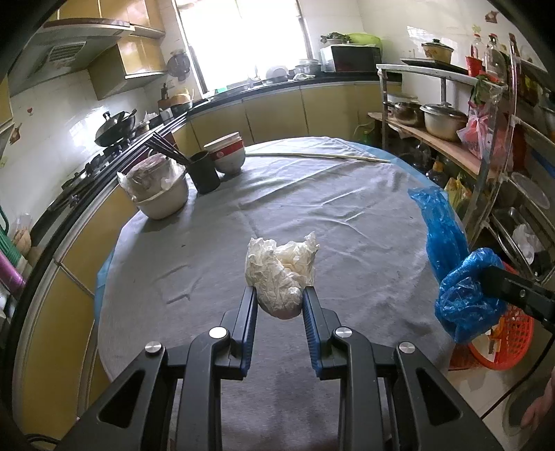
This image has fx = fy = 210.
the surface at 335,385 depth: 194 millimeters.
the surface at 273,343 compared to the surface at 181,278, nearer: The surface at 273,343.
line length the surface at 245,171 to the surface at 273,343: 496 millimeters.
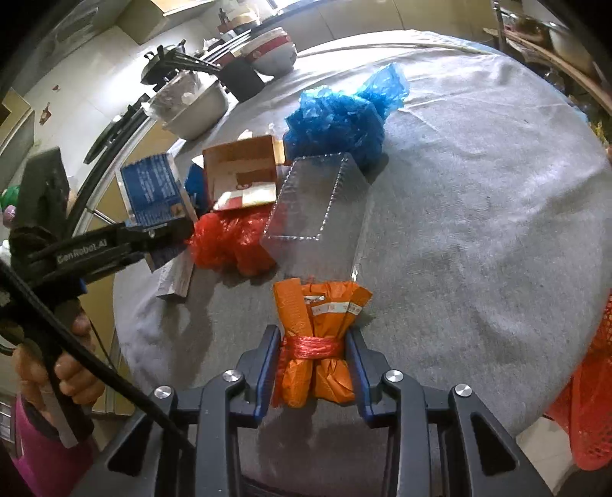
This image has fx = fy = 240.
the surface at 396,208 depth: 149 millimeters.
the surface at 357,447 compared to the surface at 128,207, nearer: The surface at 357,447.
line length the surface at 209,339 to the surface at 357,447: 140 millimeters.
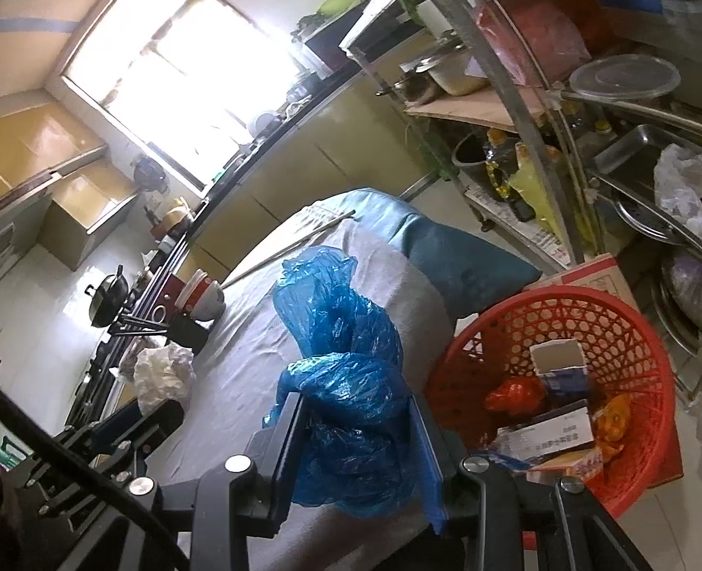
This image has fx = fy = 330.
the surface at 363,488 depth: 111 millimeters.
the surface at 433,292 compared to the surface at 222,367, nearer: The surface at 433,292.
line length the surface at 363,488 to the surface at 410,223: 355 millimeters.
